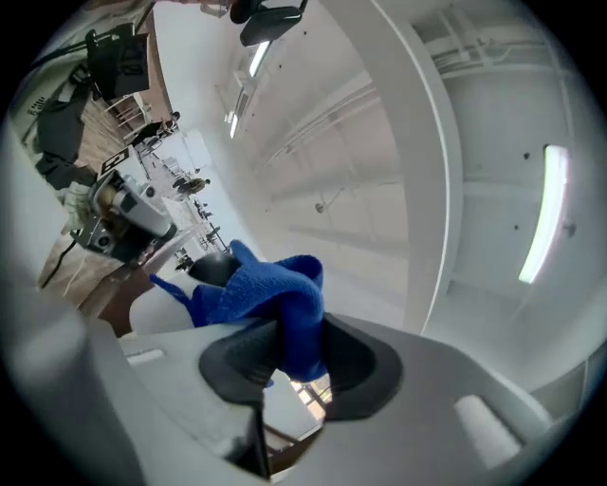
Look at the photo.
What distance separates the spot at (x=285, y=119) from the camera?
Answer:
8.3 feet
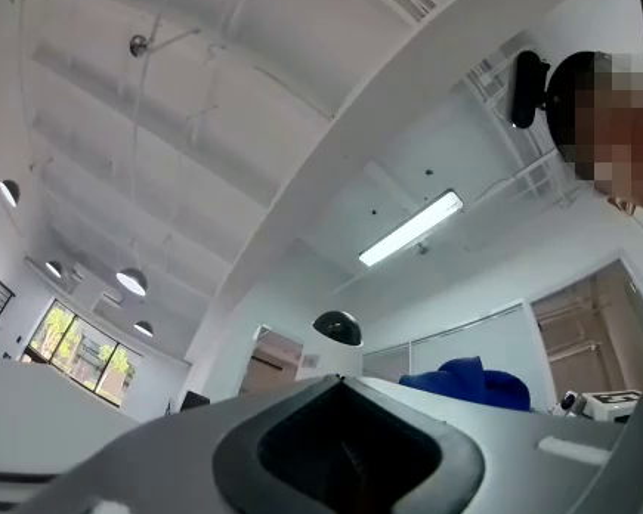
What distance separates the spot at (x=521, y=278) from the camera?
Answer:
5.6 feet
